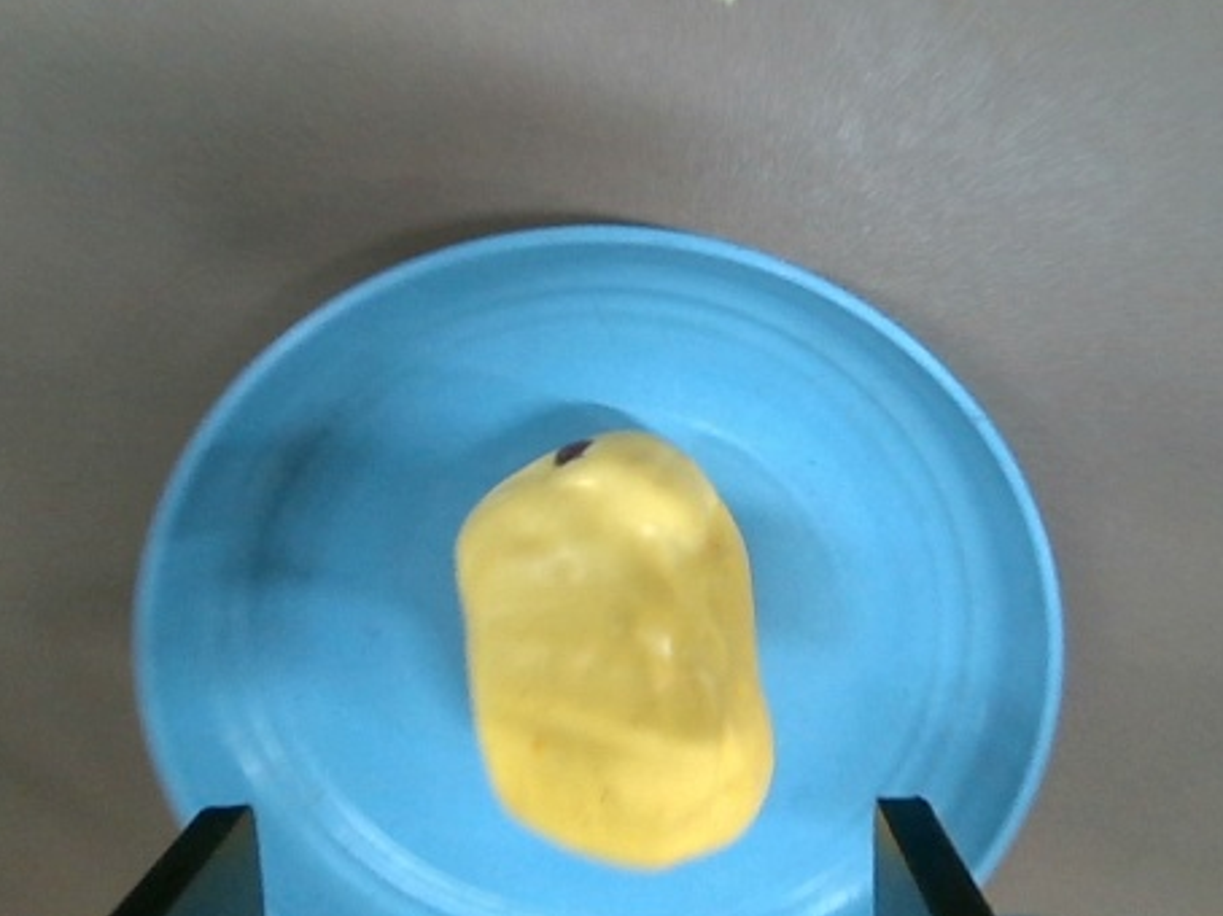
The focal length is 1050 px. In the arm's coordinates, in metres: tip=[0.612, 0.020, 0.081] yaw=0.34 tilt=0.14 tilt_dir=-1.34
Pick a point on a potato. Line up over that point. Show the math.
Potato: pixel (615, 645)
Going straight down, the gripper lands at: (579, 721)
Gap right in the image ~ 0.006 m
Gap up in the image ~ 0.015 m
Image right, in the arm's axes = (cos(yaw), sin(yaw)) = (cos(0.34), sin(0.34)) = (0.943, 0.333)
Image up, in the arm's axes = (-sin(yaw), cos(yaw)) = (-0.333, 0.943)
Move = gap right * image right + gap up * image up = 0.006 * (0.943, 0.333) + 0.015 * (-0.333, 0.943) = (0.001, 0.016) m
Target = tip + move = (0.612, 0.020) + (0.001, 0.016) = (0.613, 0.036) m
Distance to move = sqrt(0.001**2 + 0.016**2) = 0.016 m
Lined up before the move (within 0.02 m)? 0.016 < 0.02, so yes
